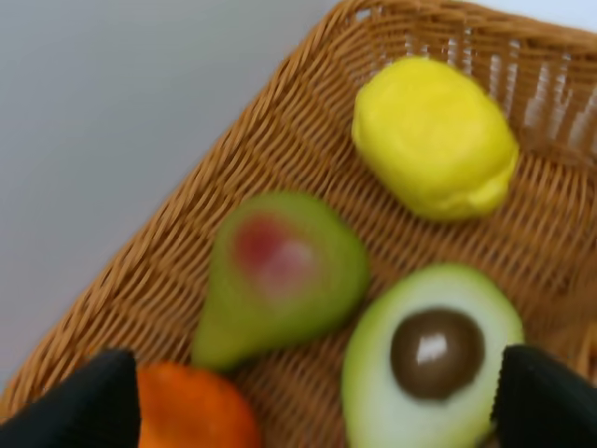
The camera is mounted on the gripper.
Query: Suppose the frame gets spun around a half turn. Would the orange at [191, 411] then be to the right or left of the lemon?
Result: Right
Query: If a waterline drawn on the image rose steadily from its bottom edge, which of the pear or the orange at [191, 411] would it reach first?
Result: The orange
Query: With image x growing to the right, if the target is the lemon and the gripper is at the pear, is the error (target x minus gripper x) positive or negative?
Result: Positive
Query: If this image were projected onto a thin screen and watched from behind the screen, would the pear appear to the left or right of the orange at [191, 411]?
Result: Left
